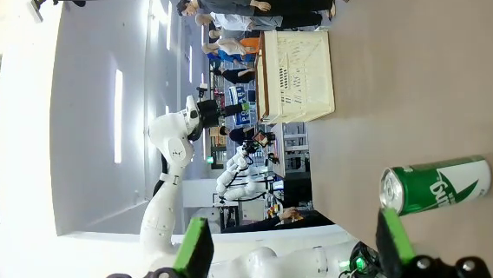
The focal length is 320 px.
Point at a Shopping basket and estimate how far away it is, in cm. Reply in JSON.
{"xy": [295, 78], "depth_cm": 83.4}
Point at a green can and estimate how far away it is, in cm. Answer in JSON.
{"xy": [436, 183], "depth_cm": 27.8}
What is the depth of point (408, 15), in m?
0.49
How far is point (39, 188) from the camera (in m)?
1.69
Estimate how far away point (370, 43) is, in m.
0.68
